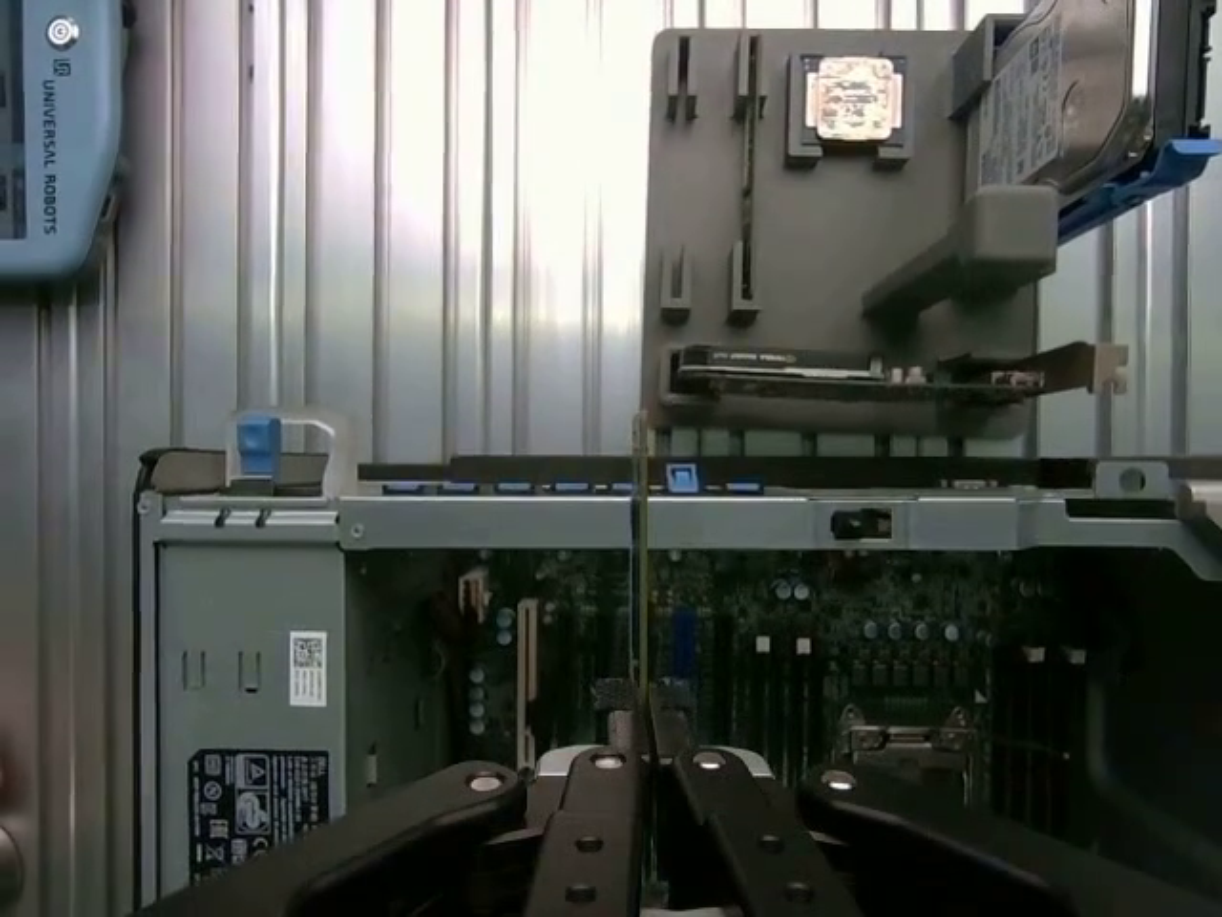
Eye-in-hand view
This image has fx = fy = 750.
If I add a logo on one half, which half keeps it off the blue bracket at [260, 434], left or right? Right.
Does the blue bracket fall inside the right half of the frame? No.
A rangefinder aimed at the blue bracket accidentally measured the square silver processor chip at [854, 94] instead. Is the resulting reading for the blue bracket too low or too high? Too high.
